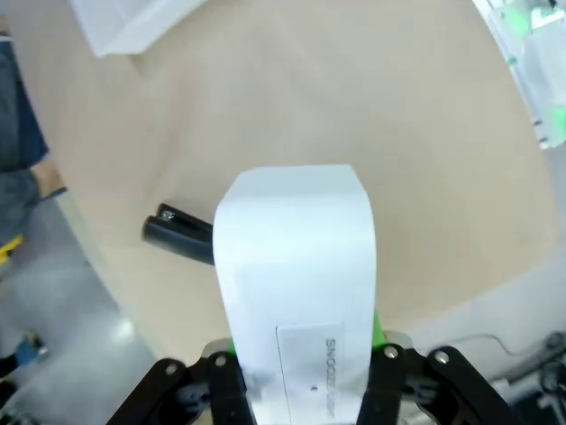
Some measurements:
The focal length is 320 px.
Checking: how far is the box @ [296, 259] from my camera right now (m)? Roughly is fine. From the viewpoint of this photo, the box @ [296, 259] is 0.09 m away.
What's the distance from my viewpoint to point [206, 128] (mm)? Relative to the camera, point [206, 128] sits at a depth of 361 mm.
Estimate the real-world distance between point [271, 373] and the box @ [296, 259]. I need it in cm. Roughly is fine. In the real scene, point [271, 373] and the box @ [296, 259] are separated by 5 cm, point to point.
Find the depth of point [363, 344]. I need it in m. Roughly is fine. Point [363, 344] sits 0.10 m from the camera.
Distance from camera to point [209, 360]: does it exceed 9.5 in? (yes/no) no
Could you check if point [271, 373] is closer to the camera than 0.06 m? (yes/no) no
